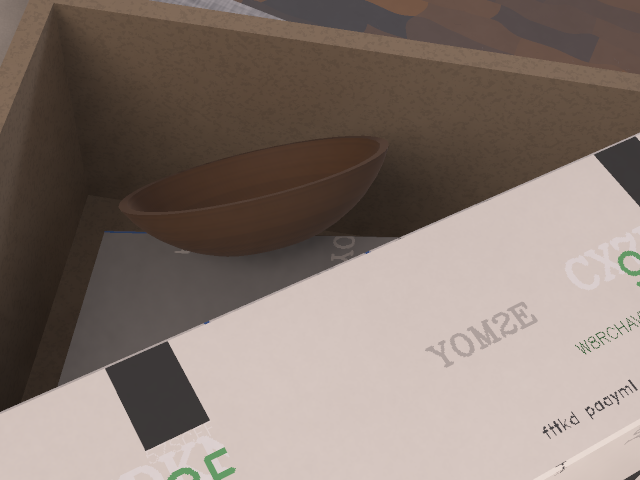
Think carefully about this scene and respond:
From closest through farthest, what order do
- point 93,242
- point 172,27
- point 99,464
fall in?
1. point 99,464
2. point 172,27
3. point 93,242

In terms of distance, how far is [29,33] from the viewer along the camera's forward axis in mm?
346

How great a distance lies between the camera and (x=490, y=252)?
7.68 inches

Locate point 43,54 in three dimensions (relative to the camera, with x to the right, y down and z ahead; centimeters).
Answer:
(-10.0, -6.7, 35.3)

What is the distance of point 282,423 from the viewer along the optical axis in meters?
0.170

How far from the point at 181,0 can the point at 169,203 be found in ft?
0.686

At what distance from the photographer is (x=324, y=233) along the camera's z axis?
0.451m

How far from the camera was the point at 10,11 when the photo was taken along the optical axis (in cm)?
39.9

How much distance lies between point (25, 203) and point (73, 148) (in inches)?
2.41

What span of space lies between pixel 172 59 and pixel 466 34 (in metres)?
1.282

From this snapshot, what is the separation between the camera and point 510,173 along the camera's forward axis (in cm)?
40.3

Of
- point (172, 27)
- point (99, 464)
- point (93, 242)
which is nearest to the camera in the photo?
point (99, 464)

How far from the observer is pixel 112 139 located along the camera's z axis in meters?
0.416

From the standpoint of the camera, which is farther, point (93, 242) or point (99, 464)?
point (93, 242)

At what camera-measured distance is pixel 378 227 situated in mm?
445

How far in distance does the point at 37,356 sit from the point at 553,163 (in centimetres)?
22.7

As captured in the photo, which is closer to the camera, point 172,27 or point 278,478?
point 278,478

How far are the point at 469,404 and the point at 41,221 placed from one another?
0.821 feet

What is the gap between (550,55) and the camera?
157.9 cm

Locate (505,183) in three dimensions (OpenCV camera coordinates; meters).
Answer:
(0.078, -0.024, 0.409)

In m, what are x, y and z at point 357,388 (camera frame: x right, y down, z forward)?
(0.007, 0.027, 0.176)

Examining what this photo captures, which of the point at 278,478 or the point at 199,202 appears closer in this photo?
the point at 278,478
